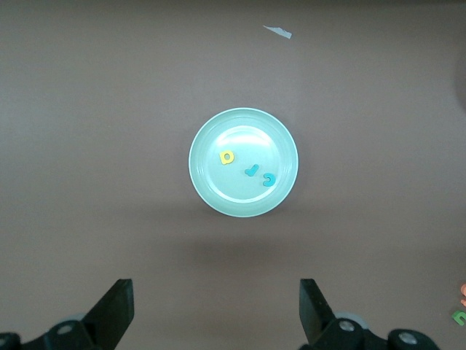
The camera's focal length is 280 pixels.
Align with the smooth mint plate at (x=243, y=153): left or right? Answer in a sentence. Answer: Compared with the jaws, the smooth mint plate at (x=243, y=153) is off to the right.
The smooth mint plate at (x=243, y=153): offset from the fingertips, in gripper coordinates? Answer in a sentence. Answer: Move the gripper 0.025 m to the right, 0.076 m up and 0.371 m forward.
